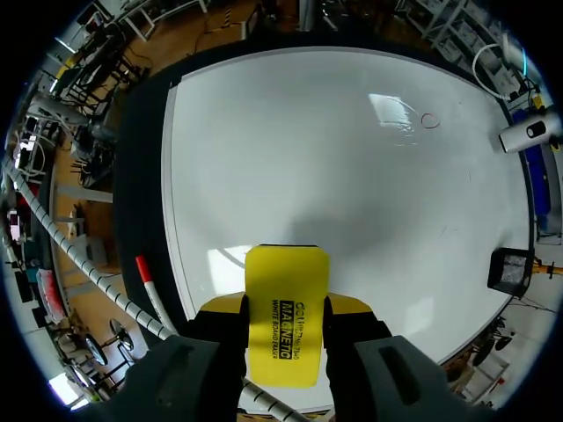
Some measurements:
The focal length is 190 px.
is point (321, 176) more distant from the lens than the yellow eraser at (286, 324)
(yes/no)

yes

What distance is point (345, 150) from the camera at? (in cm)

19 cm or so.

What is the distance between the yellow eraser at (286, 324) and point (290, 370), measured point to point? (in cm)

Around 4 cm, point to point.

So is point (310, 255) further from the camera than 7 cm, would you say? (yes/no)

yes

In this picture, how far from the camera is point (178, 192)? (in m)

That's 0.20 m.

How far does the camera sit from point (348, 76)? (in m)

I'd estimate 0.19 m.

